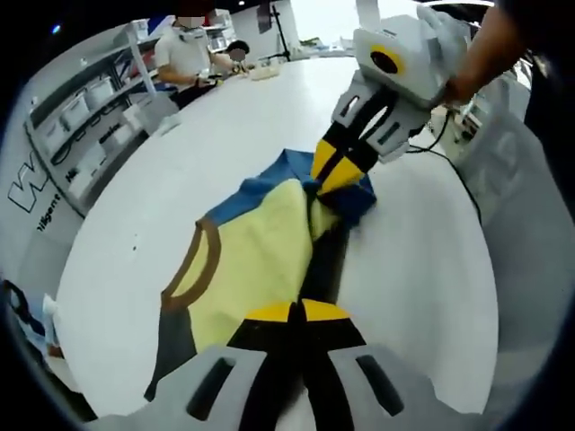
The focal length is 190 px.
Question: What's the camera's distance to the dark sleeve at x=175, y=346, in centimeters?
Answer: 15.5 cm

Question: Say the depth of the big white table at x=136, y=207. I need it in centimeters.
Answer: 35.5 cm

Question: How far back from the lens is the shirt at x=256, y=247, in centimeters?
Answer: 21.7 cm

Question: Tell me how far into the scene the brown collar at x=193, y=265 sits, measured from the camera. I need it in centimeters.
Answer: 22.5 cm

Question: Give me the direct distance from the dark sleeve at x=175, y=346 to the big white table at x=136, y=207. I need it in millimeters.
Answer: 360 mm

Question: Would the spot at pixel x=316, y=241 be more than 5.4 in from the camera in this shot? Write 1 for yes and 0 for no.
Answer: 1

